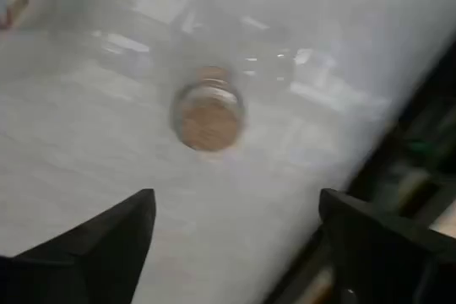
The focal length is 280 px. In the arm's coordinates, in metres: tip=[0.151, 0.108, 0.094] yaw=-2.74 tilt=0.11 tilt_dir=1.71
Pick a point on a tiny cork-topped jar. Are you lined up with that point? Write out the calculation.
Tiny cork-topped jar: at (208, 111)
Where the gripper would land: (234, 127)
Error right in the picture ≈ -0.017 m
Error up in the picture ≈ 0.011 m
Picture right, in the arm's axes = (cos(yaw), sin(yaw)) = (cos(-2.74), sin(-2.74)) = (-0.920, -0.391)
Picture up, in the arm's axes = (-sin(yaw), cos(yaw)) = (0.391, -0.920)
Move = error right · picture right + error up · picture up = -0.017 · (-0.920, -0.391) + 0.011 · (0.391, -0.920) = (0.020, -0.003) m
Goal = tip + move = (0.151, 0.108) + (0.020, -0.003) = (0.171, 0.105) m
Length of the move = √(0.020² + (-0.003)²) = 0.02022 m
Lined up (within 0.02 m)? 0.02022 ≥ 0.02, so no
